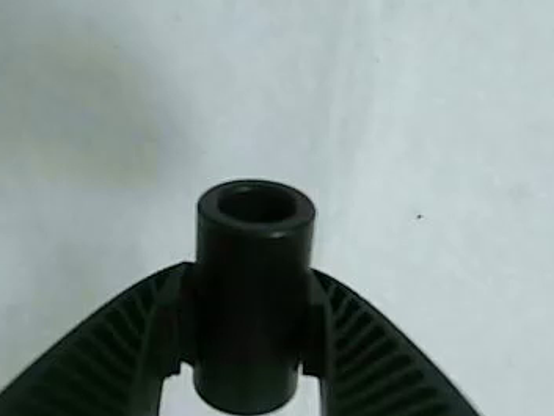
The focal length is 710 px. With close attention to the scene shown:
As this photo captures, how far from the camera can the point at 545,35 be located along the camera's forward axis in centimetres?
16.2

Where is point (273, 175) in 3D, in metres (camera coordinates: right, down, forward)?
(-0.001, -0.008, 0.161)

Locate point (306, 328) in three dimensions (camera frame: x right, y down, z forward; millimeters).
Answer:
(5, 22, 127)

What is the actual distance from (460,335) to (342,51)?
7.6 centimetres

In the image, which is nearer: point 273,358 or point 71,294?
point 273,358

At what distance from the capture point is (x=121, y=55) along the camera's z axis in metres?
0.151

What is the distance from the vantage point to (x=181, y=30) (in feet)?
0.496

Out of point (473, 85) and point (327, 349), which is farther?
point (473, 85)

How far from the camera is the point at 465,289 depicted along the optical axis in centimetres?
17.4

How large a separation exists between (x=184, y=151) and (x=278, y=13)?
0.037 m

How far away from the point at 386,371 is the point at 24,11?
104 mm

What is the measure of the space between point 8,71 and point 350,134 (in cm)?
7.6

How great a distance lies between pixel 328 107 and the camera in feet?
0.522

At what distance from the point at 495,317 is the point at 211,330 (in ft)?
0.277

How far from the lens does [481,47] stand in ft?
0.527

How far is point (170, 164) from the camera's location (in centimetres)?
15.8

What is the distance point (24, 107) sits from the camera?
15.1cm

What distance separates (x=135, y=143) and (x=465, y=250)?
0.082 meters

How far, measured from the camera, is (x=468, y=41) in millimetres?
160

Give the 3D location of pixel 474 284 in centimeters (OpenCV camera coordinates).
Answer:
(4.8, 1.9, 17.4)
